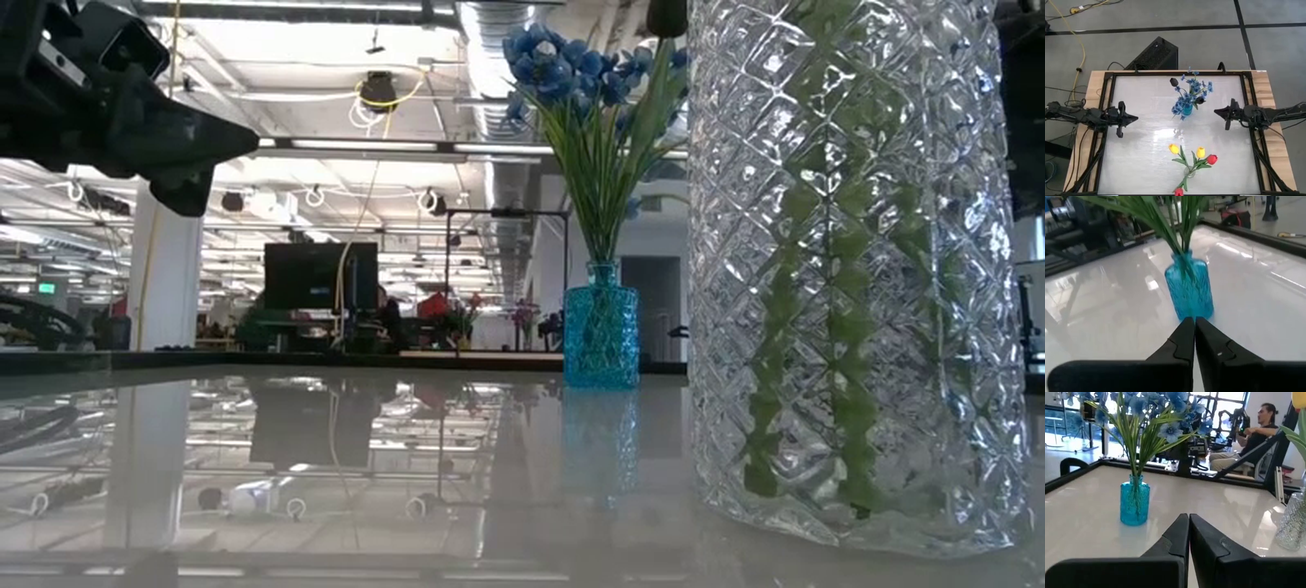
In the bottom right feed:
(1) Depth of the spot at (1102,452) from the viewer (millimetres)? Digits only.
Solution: 3757
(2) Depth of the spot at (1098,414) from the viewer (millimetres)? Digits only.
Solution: 333
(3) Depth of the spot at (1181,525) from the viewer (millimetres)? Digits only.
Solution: 87
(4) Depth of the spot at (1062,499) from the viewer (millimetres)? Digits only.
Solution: 461
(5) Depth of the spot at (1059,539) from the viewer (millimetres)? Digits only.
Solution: 323
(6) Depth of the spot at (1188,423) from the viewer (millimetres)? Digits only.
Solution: 280
